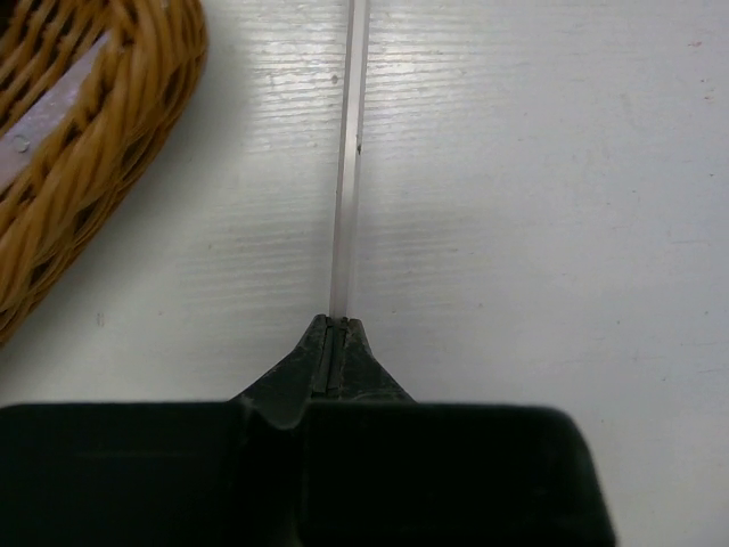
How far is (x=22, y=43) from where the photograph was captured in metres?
0.157

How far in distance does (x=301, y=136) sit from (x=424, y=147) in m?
0.049

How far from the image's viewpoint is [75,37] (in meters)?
0.155

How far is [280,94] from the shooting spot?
171 millimetres

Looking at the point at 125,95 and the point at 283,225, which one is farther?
the point at 283,225

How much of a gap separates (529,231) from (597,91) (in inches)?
2.38

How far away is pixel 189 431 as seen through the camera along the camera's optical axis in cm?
3.3

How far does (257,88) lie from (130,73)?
0.065 meters

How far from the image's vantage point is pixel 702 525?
228mm

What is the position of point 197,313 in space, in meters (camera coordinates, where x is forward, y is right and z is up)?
(0.190, -0.068, -0.015)

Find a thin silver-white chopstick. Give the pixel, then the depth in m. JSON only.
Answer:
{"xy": [349, 171], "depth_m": 0.177}

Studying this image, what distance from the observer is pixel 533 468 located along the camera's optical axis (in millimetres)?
31

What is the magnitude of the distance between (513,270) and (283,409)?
145mm

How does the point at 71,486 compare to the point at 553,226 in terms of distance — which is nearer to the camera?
the point at 71,486

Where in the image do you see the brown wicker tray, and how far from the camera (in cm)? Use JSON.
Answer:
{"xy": [80, 147], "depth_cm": 11.5}

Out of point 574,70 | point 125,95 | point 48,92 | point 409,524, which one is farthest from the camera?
point 574,70

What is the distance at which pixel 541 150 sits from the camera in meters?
0.181

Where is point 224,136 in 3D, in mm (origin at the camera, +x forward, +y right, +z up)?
(174, -51, 55)

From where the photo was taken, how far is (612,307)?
0.198 meters
